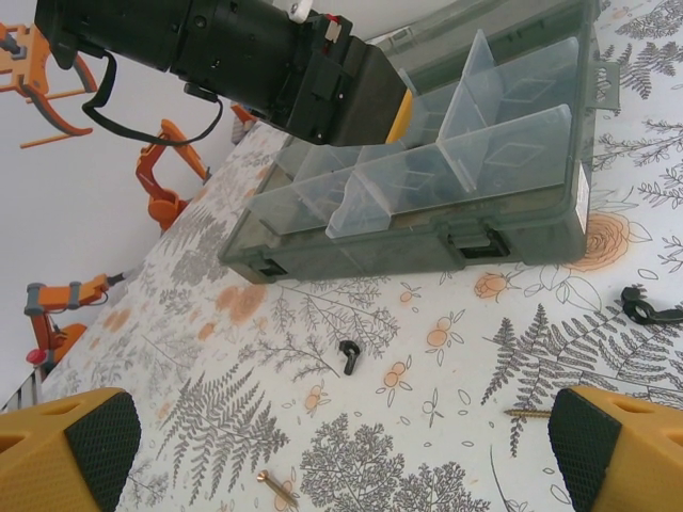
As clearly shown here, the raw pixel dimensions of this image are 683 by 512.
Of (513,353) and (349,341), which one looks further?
(349,341)

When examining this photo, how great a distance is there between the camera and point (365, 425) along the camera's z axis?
0.800 ft

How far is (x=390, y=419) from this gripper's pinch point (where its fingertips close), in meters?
0.157

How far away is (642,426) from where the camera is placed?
0.071 metres

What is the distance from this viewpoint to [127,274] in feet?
2.462

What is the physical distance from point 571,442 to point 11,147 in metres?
0.784

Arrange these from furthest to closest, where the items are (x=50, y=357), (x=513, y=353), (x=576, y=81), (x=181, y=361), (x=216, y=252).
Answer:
(x=50, y=357) → (x=216, y=252) → (x=181, y=361) → (x=576, y=81) → (x=513, y=353)

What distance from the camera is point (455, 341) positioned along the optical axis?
0.241 m

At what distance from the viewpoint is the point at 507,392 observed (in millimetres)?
206

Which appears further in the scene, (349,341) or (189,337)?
(189,337)

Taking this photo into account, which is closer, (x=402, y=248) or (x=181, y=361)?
(x=402, y=248)

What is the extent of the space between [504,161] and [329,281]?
163 millimetres

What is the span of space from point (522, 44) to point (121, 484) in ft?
1.189

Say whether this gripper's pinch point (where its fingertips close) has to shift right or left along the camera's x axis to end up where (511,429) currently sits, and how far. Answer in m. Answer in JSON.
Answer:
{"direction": "right", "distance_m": 0.078}

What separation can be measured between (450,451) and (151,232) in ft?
2.309

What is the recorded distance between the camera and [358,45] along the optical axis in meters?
0.231

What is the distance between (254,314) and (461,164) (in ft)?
0.740

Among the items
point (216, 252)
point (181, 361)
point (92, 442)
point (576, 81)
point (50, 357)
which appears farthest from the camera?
point (50, 357)

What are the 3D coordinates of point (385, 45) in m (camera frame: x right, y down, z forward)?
(0.059, -0.286, 0.570)

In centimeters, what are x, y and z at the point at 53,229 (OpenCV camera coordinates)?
(-46.4, -4.0, 66.9)

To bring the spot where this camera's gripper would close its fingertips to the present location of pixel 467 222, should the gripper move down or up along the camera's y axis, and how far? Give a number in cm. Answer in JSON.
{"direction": "up", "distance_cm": 5.2}

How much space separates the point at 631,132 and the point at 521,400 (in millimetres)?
179

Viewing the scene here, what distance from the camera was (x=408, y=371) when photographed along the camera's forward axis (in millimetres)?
248

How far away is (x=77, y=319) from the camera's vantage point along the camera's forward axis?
2.336 ft

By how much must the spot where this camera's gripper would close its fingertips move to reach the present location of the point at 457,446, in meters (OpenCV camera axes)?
(0.056, 0.060, 0.111)

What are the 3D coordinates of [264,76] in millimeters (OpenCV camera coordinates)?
(-43, -98, 229)

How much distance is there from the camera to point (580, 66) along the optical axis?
24.4 cm
